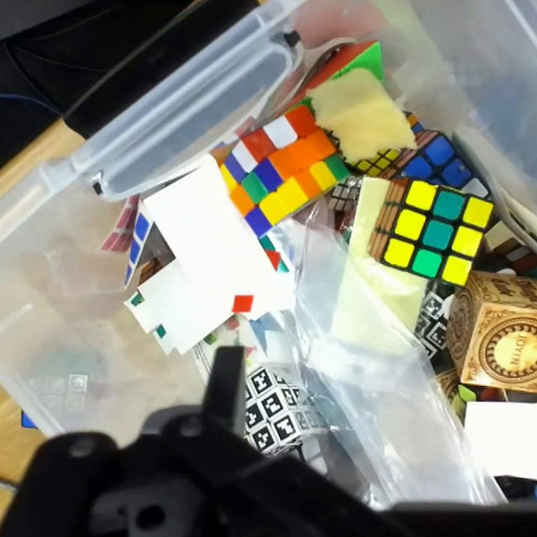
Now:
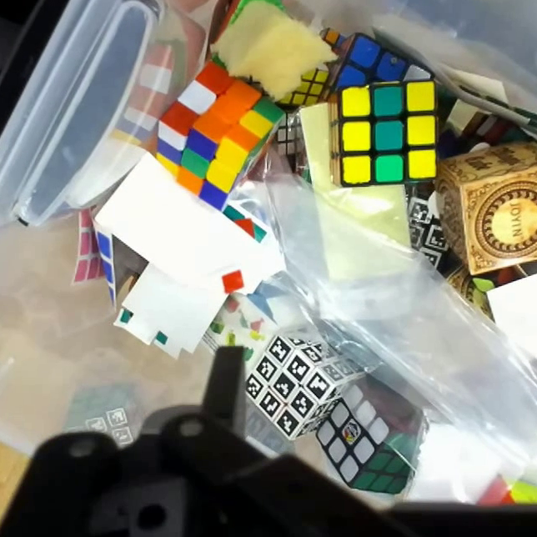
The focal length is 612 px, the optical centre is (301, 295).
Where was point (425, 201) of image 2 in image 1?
[441, 299]
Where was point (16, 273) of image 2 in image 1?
[63, 229]
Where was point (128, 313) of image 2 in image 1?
[141, 297]
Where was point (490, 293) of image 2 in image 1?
[470, 404]
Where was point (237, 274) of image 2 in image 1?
[248, 298]
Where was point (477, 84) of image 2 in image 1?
[526, 218]
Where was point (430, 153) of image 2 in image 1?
[467, 263]
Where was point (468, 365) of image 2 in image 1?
[425, 460]
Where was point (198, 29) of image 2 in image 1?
[301, 69]
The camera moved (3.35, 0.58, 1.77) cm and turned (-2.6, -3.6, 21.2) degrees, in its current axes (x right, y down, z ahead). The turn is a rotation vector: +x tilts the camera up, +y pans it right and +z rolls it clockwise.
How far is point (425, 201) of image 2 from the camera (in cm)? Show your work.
Same point in image 1: (441, 299)
Lens distortion: small
Without the rotation = (441, 299) rotated by (2.6, 3.6, -21.2) degrees = (468, 213)
Disparity in x = 468 − 425 = 43 px
Pixels from centre = 468 − 301 = 167 px
Depth = (focal length × move right − pixels from centre × move ahead) / disparity = (612 × 3.35 − 167 × 1.77) / 43 = (2050.2 − 295.59) / 43 = 1754.61 / 43 = 40.8 cm
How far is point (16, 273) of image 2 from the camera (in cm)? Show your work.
Same point in image 1: (63, 229)
Lens distortion: small
Without the rotation = (63, 229) rotated by (2.6, 3.6, -21.2) degrees = (92, 285)
Disparity in x = 92 − 16 = 76 px
Pixels from centre = 92 − 301 = -209 px
Depth = (focal length × move right − pixels from centre × move ahead) / disparity = (612 × 3.35 − (-209) × 1.77) / 76 = (2050.2 − (-369.93)) / 76 = 2420.13 / 76 = 31.8 cm
